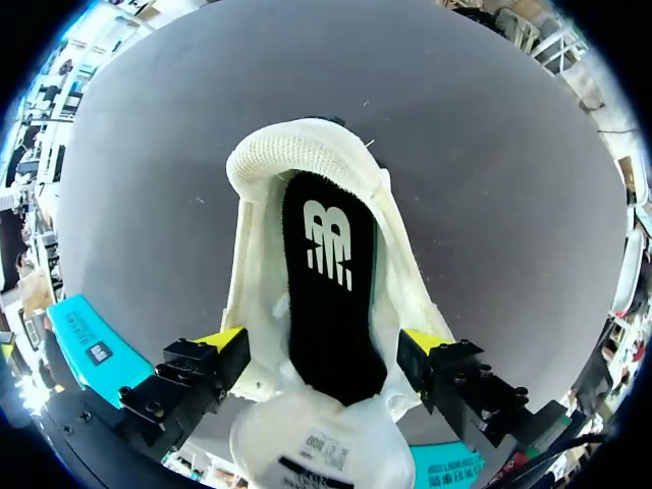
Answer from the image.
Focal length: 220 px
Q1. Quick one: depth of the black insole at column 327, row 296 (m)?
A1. 0.130 m

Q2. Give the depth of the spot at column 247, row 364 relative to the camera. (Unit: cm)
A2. 9.8 cm

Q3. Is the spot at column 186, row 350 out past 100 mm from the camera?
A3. no

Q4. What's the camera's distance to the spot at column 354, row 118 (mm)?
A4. 156 mm

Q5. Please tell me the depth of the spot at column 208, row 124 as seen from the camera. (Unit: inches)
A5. 6.7 in

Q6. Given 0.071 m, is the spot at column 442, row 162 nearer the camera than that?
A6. no

